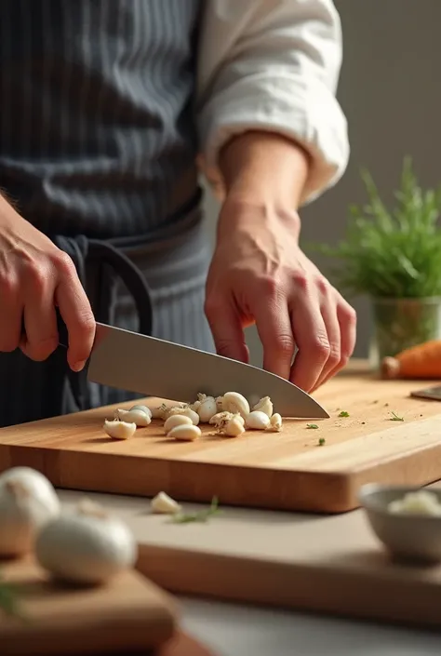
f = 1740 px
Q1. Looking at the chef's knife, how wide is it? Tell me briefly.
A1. Somewhere near 0.04m.

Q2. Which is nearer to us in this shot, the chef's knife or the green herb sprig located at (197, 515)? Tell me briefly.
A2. The green herb sprig.

